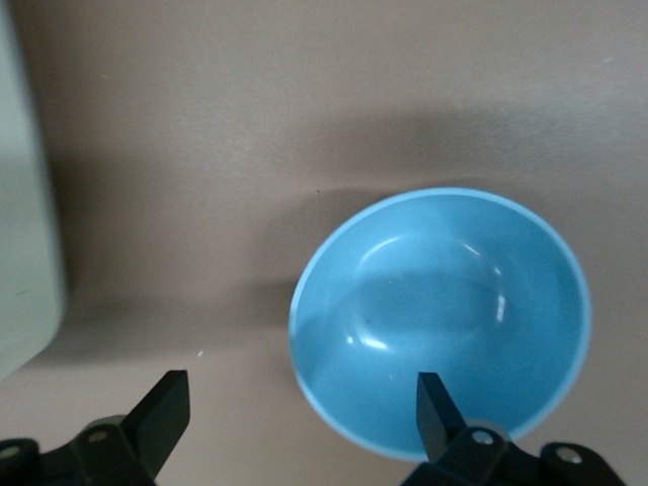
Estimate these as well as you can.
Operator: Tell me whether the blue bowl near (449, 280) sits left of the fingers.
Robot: no
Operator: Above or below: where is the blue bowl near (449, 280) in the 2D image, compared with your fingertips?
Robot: In the 2D image, the blue bowl near (449, 280) is above the fingertips.
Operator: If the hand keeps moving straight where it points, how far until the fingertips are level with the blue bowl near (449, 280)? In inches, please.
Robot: It's 2.2 in.
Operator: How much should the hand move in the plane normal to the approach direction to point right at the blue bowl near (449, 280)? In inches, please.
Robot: Move the gripper 3.1 in right and 1.5 in up.
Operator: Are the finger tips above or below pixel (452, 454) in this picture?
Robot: In the picture, the finger tips are above pixel (452, 454).
